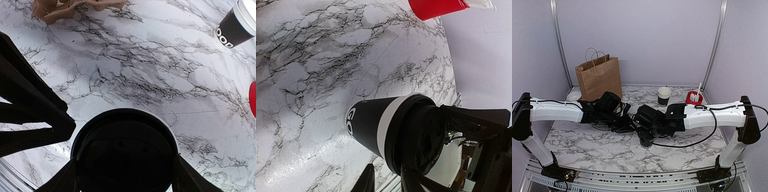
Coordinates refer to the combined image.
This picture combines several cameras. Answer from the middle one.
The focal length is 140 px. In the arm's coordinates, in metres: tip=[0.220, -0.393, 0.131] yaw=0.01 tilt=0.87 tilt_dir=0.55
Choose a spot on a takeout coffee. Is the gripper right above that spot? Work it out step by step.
Takeout coffee: pixel (370, 124)
Where the gripper would land: (328, 134)
Gap right in the picture ≈ 0.014 m
Gap up in the picture ≈ 0.027 m
Picture right, in the arm's axes = (cos(yaw), sin(yaw)) = (cos(0.01), sin(0.01)) = (1.000, 0.010)
Picture up, in the arm's axes = (-sin(yaw), cos(yaw)) = (-0.010, 1.000)
Move = gap right × picture right + gap up × picture up = 0.014 × (1.000, 0.010) + 0.027 × (-0.010, 1.000) = (0.014, 0.027) m
Target = tip + move = (0.220, -0.393) + (0.014, 0.027) = (0.234, -0.366) m
Distance to move = √(0.014² + 0.027²) = 0.030 m
Lined up (within 0.02 m)? 0.030 ≥ 0.02, so no
